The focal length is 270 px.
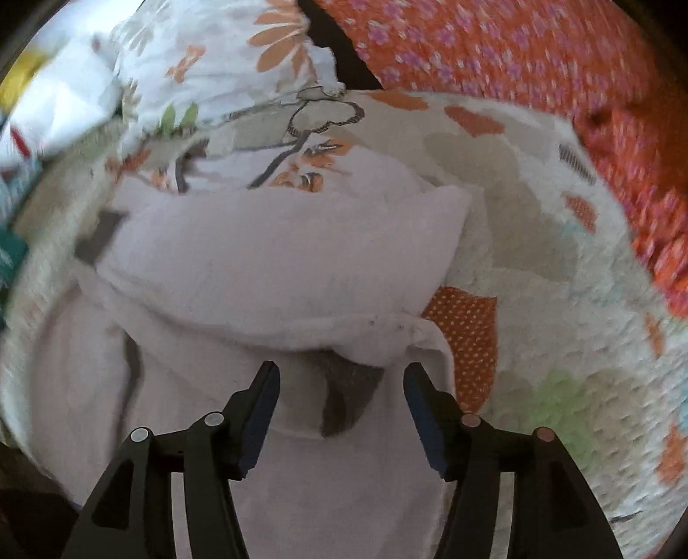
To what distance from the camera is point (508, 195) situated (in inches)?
8.59

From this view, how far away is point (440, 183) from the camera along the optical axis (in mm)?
226

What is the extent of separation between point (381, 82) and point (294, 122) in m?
0.213

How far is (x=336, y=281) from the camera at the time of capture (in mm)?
156

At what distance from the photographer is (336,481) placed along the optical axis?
0.362ft

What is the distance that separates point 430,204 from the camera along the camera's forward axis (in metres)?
0.189

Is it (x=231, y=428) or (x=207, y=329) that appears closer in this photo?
(x=231, y=428)

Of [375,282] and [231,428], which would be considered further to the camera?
[375,282]

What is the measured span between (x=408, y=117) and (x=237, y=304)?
29.6cm

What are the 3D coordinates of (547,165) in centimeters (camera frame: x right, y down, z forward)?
(25.4, -14.8, 24.2)

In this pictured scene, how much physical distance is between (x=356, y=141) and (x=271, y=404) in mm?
263

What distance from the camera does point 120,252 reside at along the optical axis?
206 mm

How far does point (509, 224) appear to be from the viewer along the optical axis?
7.94 inches

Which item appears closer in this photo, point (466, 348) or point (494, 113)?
point (466, 348)

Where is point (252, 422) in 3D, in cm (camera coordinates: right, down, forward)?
(-3.0, 4.6, 7.5)

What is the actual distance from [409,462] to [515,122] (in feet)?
1.440

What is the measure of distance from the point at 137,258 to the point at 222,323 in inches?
5.43

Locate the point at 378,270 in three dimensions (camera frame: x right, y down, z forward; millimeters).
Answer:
(20, -5, 159)

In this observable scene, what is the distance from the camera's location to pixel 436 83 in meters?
0.360

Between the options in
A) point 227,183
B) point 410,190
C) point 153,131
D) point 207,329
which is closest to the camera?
point 207,329

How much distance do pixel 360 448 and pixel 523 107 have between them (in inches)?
21.82

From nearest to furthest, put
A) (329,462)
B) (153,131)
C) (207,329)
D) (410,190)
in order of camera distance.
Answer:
(329,462), (207,329), (410,190), (153,131)

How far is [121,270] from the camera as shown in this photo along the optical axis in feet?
0.627
